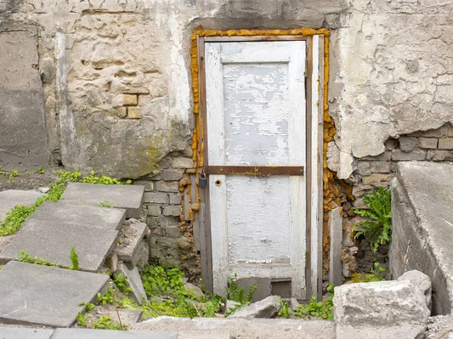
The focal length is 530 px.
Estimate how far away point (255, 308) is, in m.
4.12
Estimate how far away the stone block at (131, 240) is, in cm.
441.8
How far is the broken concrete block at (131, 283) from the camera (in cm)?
425.0
